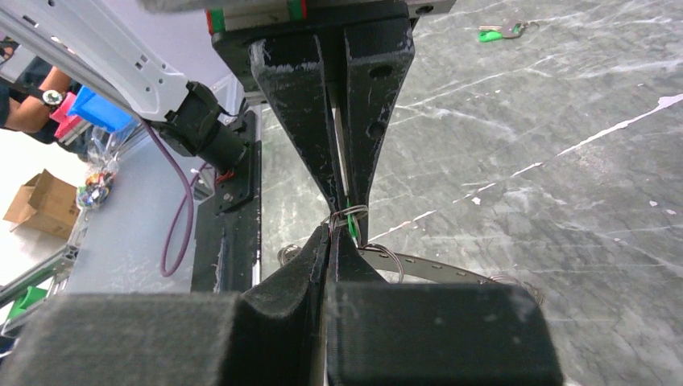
From the camera, the spot at pixel <214, 172> is more distant than the spot at pixel <112, 57> by 21 centimeters.
From the camera, the spot at pixel <396, 208> is more distant than the spot at pixel <528, 346> by 33 centimeters.
From the camera, the spot at pixel <116, 117> is more distant than the spot at pixel <443, 53> by 53 centimeters.
The spot at pixel <214, 172> lies at a distance from the spot at pixel <396, 208> of about 35 centimeters.
The spot at pixel <579, 145> is at a depth of 29 centimeters.
